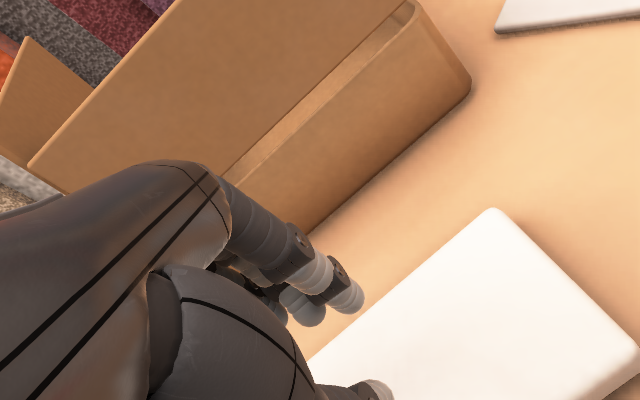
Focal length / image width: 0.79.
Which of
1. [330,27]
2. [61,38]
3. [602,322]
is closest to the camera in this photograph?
[602,322]

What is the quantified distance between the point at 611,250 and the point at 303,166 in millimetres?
147

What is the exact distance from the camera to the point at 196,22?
0.696ft

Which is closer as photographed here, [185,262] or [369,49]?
[185,262]

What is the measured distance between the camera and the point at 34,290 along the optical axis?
0.06 meters

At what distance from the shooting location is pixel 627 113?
0.21 m

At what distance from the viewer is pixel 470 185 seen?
24.6 centimetres

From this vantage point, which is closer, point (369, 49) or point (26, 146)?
point (26, 146)

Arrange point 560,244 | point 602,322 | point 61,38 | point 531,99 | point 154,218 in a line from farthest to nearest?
point 61,38 > point 531,99 > point 560,244 > point 602,322 > point 154,218

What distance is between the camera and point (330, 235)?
0.29 metres

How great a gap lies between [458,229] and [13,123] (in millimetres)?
217

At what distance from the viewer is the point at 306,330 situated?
267 mm

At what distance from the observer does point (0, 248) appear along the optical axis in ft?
0.20

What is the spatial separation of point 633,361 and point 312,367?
126 millimetres

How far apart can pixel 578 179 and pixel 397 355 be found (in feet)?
0.34

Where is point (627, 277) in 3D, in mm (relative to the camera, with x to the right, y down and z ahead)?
(109, 27, 181)

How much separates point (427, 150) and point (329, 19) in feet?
0.30

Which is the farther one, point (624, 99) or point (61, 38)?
point (61, 38)

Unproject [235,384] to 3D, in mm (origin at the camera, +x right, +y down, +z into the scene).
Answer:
(-13, 28, 78)

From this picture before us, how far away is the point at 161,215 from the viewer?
0.289 ft

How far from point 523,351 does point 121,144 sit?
0.19 metres

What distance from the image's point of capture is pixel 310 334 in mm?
264

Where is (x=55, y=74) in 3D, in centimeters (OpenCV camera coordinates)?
(-16.2, -7.7, 31.3)
